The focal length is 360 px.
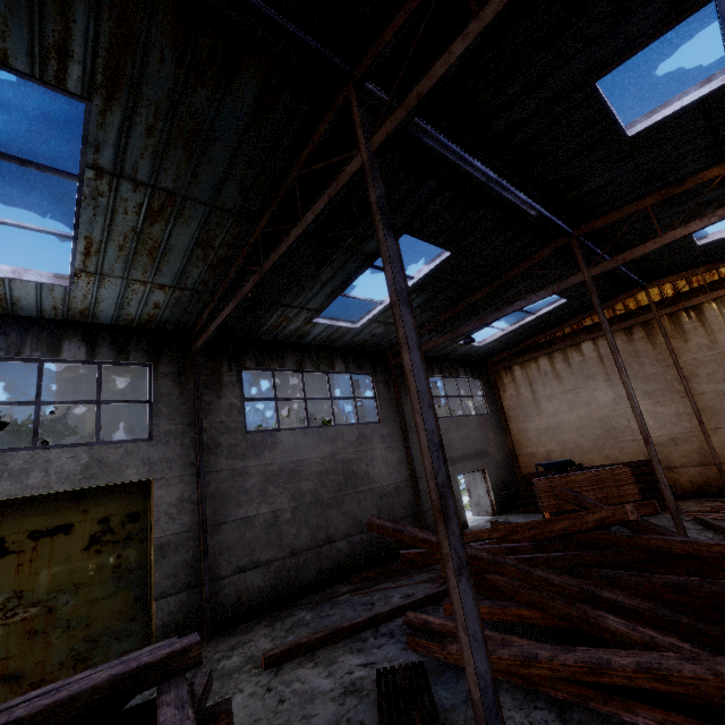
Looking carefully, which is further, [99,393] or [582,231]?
[582,231]

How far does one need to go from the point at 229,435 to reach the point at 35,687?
5.92 meters

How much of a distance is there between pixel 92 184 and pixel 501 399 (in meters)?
19.5

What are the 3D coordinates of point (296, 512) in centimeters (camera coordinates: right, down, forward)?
(-202, 456, 1102)

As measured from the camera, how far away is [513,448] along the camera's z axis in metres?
19.5

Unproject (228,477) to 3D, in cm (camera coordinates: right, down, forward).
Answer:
(-374, 320, 1010)

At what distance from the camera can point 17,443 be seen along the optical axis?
21.0m

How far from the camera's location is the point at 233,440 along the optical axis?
34.5 feet

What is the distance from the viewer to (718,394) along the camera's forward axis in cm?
1373

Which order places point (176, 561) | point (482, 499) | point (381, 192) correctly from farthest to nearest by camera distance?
point (482, 499)
point (176, 561)
point (381, 192)

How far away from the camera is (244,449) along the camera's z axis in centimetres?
1062

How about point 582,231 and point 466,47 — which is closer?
point 466,47

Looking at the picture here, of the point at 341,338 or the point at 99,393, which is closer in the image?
the point at 99,393

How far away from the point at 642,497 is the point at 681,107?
12.8 m

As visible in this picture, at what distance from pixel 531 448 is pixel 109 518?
1813cm

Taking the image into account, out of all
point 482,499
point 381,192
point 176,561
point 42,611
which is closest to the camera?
point 381,192

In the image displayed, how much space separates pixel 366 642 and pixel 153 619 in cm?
496

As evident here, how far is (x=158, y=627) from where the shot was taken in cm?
816

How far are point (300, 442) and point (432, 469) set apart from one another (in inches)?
346

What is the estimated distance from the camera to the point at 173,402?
9.81m

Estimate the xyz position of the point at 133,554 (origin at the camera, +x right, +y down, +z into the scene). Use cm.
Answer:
(-535, 448, 845)

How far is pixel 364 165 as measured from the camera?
4746 mm

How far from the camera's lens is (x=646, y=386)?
15.4 meters
